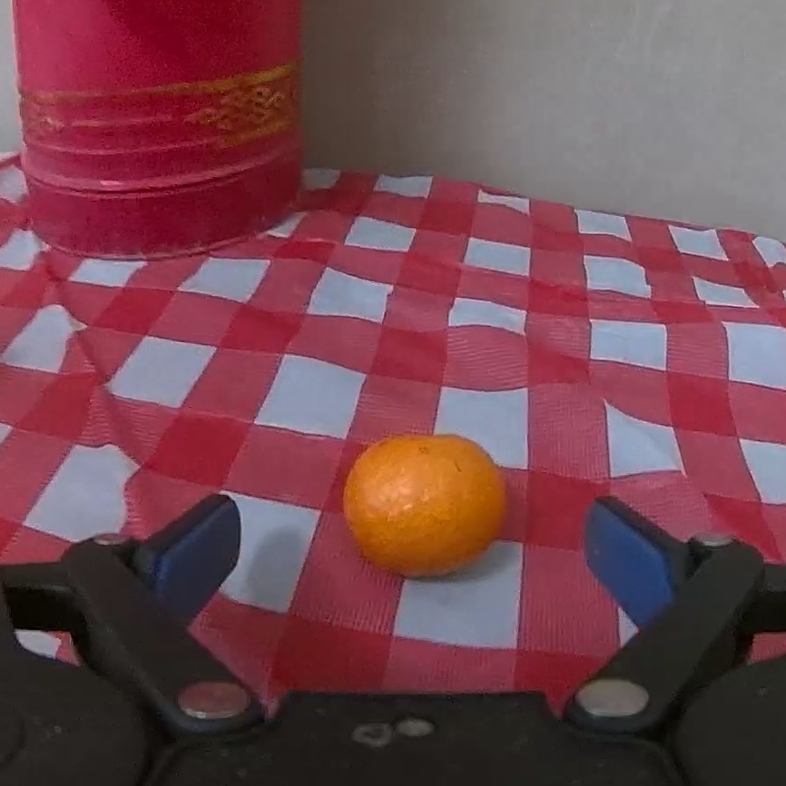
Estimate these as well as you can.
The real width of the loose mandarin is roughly 0.040 m.
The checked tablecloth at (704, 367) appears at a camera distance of 0.245 m.
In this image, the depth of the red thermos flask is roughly 0.229 m.
